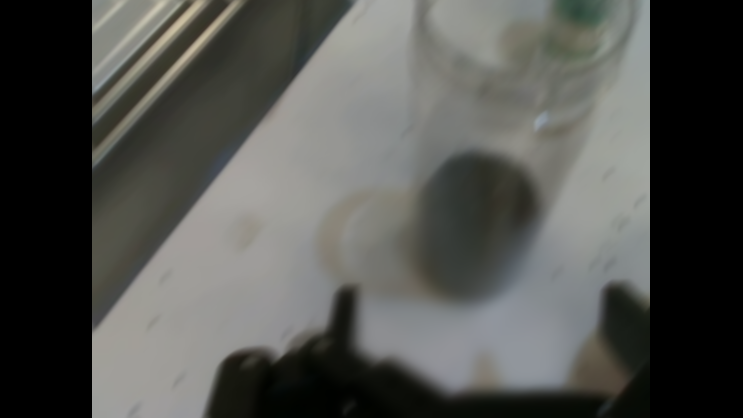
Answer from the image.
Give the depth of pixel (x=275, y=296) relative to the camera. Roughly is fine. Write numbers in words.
Three hundred eleven millimetres.
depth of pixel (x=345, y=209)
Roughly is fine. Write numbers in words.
Three hundred thirty-two millimetres.
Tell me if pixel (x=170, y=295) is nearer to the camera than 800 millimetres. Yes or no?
Yes.
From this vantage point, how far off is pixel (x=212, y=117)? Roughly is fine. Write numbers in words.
Six hundred forty-three millimetres.
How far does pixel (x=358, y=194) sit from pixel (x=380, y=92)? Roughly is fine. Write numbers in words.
Seventy-nine millimetres.
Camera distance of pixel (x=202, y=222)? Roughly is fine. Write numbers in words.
Three hundred thirty-six millimetres.
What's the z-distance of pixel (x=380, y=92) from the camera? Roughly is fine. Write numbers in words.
Three hundred seventy millimetres.
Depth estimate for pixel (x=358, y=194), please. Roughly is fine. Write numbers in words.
Three hundred thirty-six millimetres.
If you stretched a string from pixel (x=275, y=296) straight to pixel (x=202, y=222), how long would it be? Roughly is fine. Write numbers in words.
Sixty-nine millimetres.
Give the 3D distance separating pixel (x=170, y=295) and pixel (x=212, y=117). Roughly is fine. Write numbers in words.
Three hundred sixty-eight millimetres.
